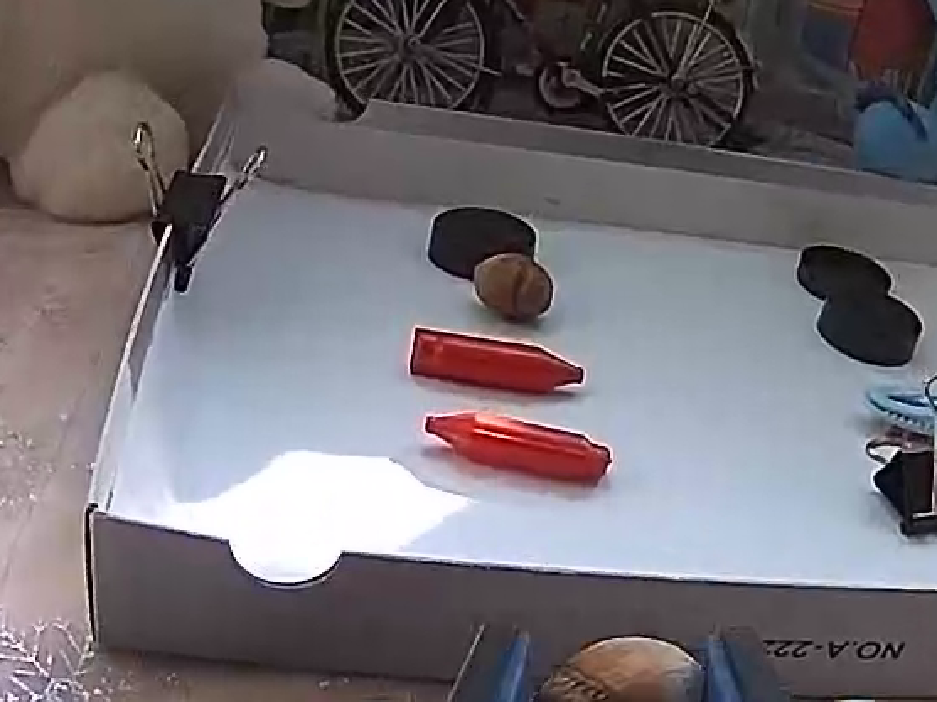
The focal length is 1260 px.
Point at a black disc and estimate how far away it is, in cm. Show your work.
Location: (459, 236)
Opposite edges: (428, 243), (535, 243)
Apparent size = 535 − 428 = 107 px
Real size ≈ 3.3 cm
Distance = focal length × real size ÷ apparent size = 1260 × 3.3 ÷ 107 = 38.9 cm
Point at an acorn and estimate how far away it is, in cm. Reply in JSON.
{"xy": [617, 701], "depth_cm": 14.6}
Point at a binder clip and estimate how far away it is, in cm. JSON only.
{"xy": [936, 480], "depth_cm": 32.6}
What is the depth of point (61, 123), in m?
0.36
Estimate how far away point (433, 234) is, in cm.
39.1
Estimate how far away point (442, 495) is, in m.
0.29
